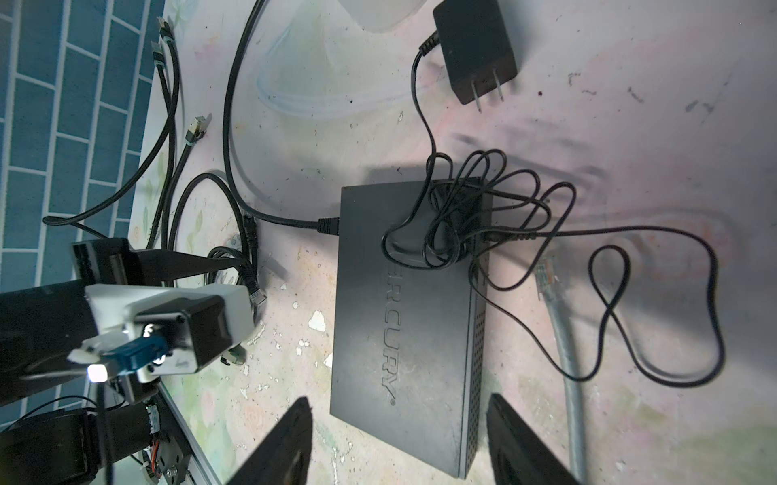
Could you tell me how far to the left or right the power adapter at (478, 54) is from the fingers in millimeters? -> right: 48
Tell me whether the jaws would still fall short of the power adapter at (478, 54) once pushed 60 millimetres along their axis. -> yep
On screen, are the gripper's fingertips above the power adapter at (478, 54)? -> nope
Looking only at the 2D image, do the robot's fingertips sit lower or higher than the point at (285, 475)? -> higher
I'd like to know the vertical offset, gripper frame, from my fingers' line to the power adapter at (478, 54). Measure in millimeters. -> up: 112
